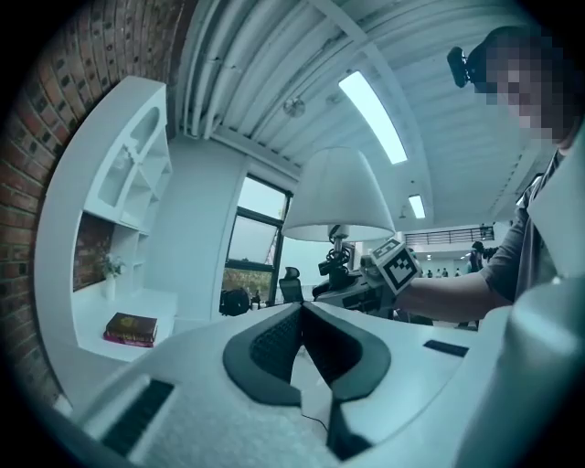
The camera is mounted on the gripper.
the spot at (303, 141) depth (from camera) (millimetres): 1791
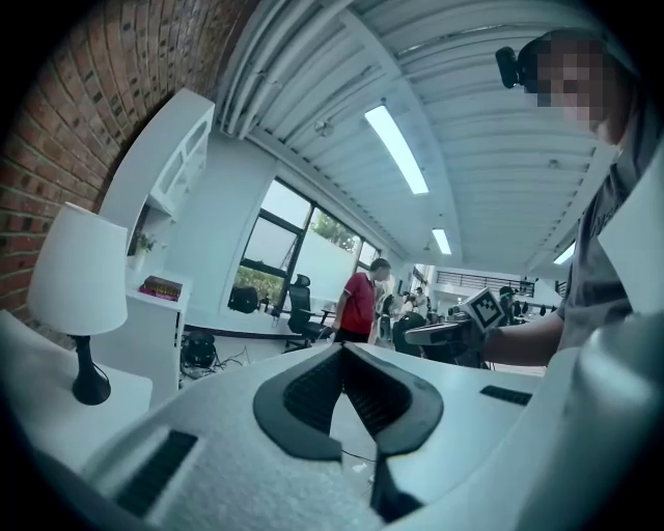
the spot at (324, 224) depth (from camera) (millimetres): 3210
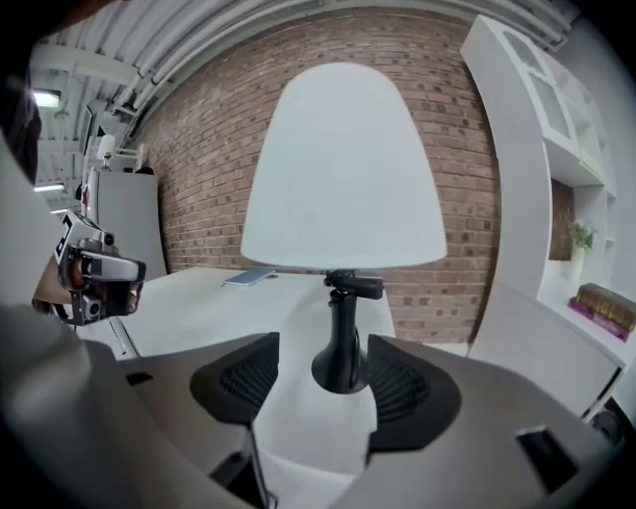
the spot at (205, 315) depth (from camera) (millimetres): 379
